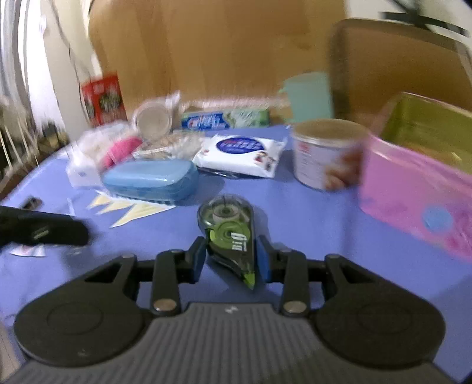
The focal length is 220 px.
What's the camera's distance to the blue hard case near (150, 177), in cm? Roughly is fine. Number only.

23

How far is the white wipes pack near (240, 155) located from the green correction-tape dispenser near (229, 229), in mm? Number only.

122

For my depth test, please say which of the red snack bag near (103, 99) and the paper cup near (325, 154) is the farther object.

red snack bag

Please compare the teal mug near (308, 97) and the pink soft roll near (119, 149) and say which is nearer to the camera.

pink soft roll

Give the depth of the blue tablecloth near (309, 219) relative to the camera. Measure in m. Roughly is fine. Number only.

0.18

